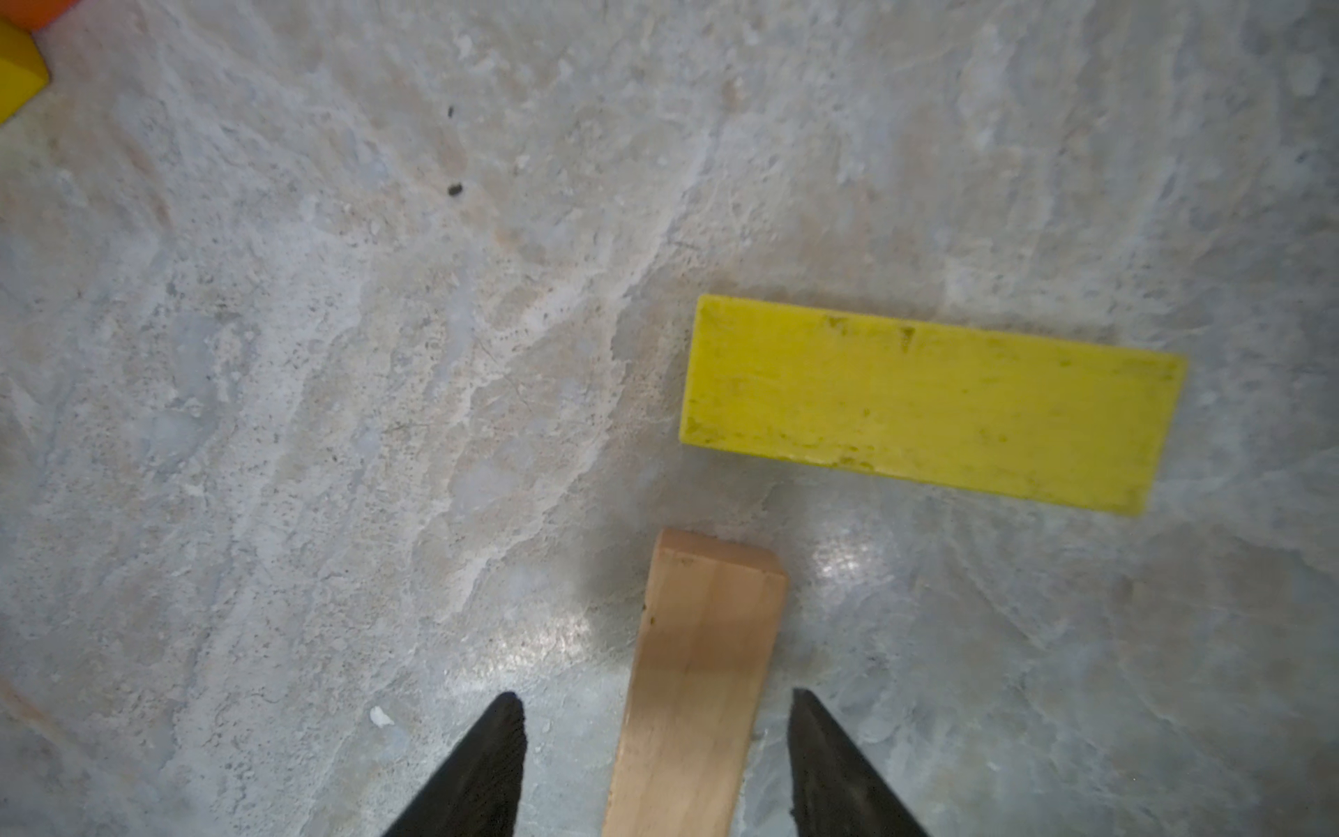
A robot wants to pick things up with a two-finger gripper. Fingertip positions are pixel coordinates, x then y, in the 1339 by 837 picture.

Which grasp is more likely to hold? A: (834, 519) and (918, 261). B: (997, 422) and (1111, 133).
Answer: A

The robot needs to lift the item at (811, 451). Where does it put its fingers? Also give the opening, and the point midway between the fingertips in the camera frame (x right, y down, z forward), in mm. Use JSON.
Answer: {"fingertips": [[869, 518], [921, 269]], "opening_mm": 52, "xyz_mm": [55, -9, 104]}

